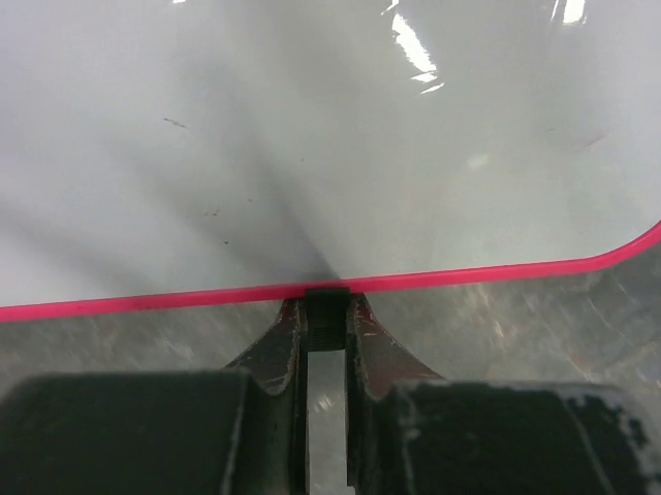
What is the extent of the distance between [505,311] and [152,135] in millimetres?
146

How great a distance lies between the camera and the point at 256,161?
0.463 ft

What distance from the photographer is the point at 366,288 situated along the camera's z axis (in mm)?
151

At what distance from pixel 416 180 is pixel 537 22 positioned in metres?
0.068

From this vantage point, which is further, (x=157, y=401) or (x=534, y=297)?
(x=534, y=297)

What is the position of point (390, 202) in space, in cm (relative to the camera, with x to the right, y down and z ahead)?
(1.9, -1.7, 14.6)

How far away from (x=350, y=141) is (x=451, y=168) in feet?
0.124

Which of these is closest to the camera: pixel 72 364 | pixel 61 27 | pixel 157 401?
pixel 157 401

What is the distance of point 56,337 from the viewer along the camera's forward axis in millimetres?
151

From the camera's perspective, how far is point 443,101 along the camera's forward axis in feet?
0.465

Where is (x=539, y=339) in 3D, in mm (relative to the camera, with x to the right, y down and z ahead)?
(81, 37, 161)

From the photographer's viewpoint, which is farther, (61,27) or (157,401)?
(61,27)

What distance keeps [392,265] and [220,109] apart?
82 mm

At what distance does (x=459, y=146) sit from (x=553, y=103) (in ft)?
0.123

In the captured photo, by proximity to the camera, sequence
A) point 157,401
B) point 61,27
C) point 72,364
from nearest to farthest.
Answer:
point 157,401, point 61,27, point 72,364

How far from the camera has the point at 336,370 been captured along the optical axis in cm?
15.8

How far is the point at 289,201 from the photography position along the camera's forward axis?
144mm

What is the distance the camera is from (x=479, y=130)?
0.144m

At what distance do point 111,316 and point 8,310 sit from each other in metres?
0.035

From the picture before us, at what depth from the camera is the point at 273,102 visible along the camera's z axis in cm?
13.8

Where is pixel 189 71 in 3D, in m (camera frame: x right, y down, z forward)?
(-0.049, -0.059, 0.135)

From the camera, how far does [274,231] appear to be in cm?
14.6

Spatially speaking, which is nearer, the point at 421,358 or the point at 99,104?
the point at 99,104
